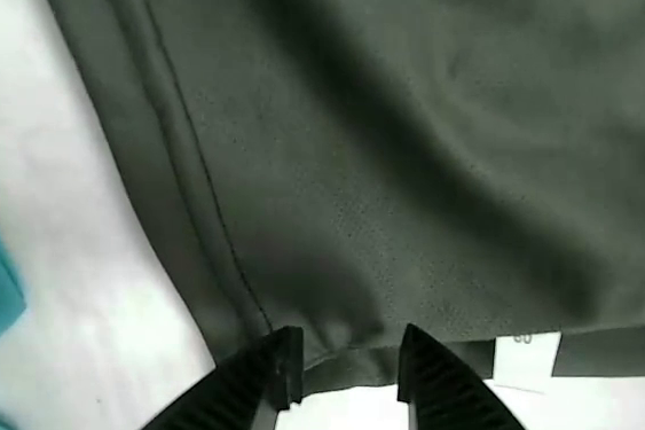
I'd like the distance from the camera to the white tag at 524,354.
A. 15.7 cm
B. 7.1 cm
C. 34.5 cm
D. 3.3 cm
A.

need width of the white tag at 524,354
1.9 cm

